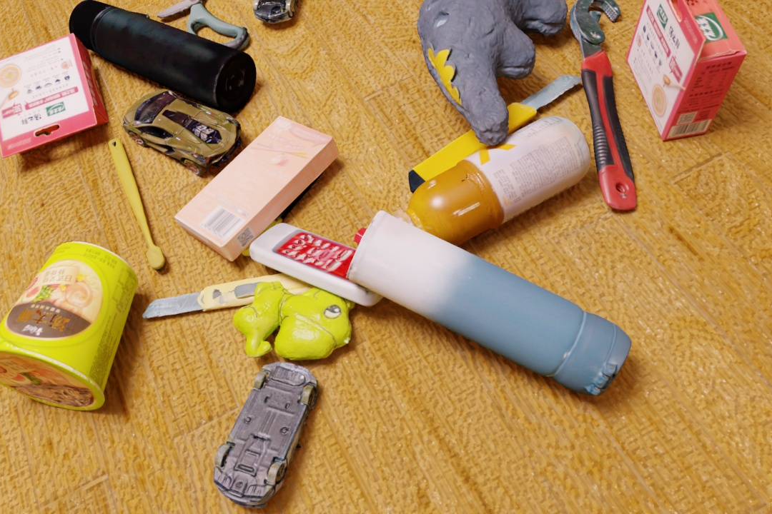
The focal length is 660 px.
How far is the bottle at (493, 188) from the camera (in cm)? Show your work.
Edge pixels: (412, 224), (582, 134)
Physical size parallel to the image plane ≈ 17.2 cm
Size in the image = sqrt((582 - 412)^2 + (224 - 134)^2) = 192 px
Depth = focal length * physical size / size in the image = 660 * 17.2 / 192 = 59.1 cm
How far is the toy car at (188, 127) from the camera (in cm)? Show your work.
Edge pixels: (134, 102), (232, 154)
Physical size parallel to the image plane ≈ 12.0 cm
Size in the image = sqrt((232 - 134)^2 + (154 - 102)^2) = 111 px
Depth = focal length * physical size / size in the image = 660 * 12.0 / 111 = 71.4 cm
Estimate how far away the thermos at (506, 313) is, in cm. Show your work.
Edge pixels: (356, 238), (620, 371)
Physical size parallel to the image plane ≈ 23.4 cm
Size in the image = sqrt((620 - 356)^2 + (371 - 238)^2) = 296 px
Depth = focal length * physical size / size in the image = 660 * 23.4 / 296 = 52.2 cm
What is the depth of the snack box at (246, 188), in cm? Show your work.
Edge pixels: (201, 241), (313, 129)
Physical size parallel to the image plane ≈ 15.8 cm
Size in the image = sqrt((313 - 201)^2 + (241 - 129)^2) = 158 px
Depth = focal length * physical size / size in the image = 660 * 15.8 / 158 = 66.0 cm
